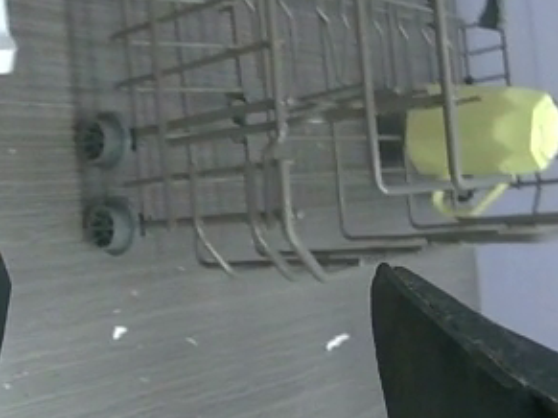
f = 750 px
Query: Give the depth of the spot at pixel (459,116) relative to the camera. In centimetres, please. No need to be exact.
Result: 65
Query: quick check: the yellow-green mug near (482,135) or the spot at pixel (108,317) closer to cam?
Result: spot at pixel (108,317)
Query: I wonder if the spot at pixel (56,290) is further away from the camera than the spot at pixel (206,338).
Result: No
